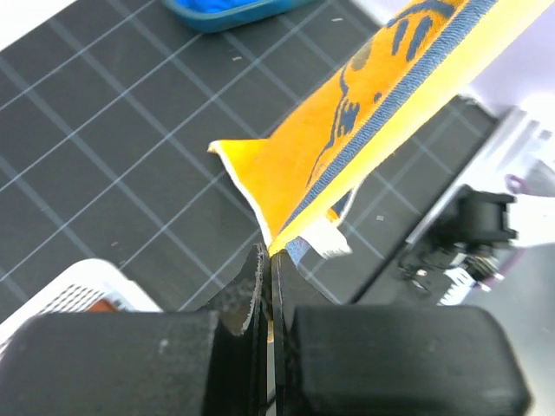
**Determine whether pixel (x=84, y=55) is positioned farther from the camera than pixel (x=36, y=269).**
Yes.

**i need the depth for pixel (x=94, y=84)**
Close to 22.3 inches.

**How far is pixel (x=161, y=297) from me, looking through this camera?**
I'd estimate 20.1 inches.

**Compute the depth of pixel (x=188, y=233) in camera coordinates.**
About 21.1 inches.

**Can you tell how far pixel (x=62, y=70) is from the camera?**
Around 22.2 inches.

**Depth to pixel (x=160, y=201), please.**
Looks like 21.3 inches.

